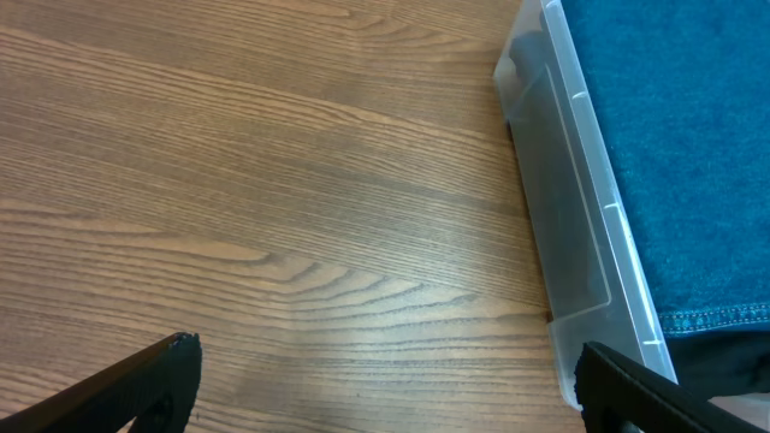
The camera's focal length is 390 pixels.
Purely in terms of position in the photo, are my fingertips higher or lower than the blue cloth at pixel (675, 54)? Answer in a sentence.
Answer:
In the photo, the fingertips appear lower than the blue cloth at pixel (675, 54).
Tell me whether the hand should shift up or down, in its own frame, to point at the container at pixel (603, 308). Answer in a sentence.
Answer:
In the end effector's frame, pointing straight at the container at pixel (603, 308) requires the gripper to move down.
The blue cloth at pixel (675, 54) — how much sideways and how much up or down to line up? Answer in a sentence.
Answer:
The lateral and vertical move bringing the gripper in line with the blue cloth at pixel (675, 54) is 223mm to the right and 54mm up.
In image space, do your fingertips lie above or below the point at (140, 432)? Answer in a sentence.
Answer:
In the photo, the fingertips are above the point at (140, 432).
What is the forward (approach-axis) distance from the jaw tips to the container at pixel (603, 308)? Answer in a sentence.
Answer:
Depth-wise, along the approach, the container at pixel (603, 308) lies in front of the fingers by 132mm.
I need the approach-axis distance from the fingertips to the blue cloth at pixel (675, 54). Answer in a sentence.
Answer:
For the fingertips to be even with the blue cloth at pixel (675, 54), the arm must advance 252mm.
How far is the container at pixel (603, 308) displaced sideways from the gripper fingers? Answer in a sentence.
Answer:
Laterally, the container at pixel (603, 308) lies away from the gripper tips by 143mm to the right.
